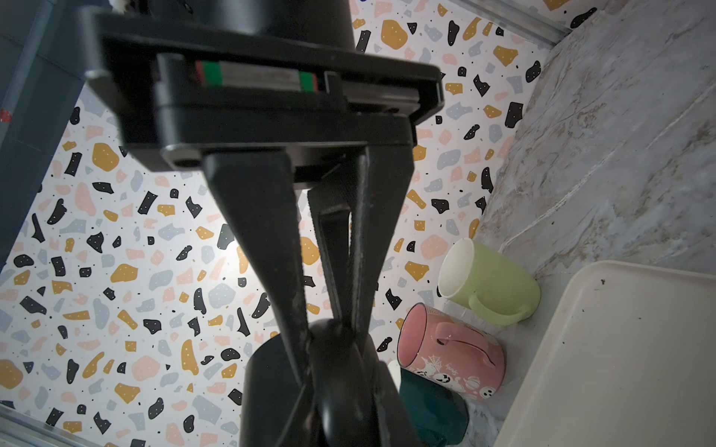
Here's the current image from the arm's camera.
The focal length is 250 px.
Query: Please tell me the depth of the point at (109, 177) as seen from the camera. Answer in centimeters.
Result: Depth: 57.7 cm.
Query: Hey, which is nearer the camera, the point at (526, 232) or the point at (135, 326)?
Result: The point at (526, 232) is closer to the camera.
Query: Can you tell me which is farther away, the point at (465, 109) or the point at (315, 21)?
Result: The point at (465, 109) is further away.
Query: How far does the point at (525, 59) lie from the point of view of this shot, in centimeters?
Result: About 57.2 cm from the camera.
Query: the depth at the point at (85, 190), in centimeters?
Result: Roughly 57.5 cm.
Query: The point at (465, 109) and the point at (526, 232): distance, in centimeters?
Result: About 32.8 cm apart.
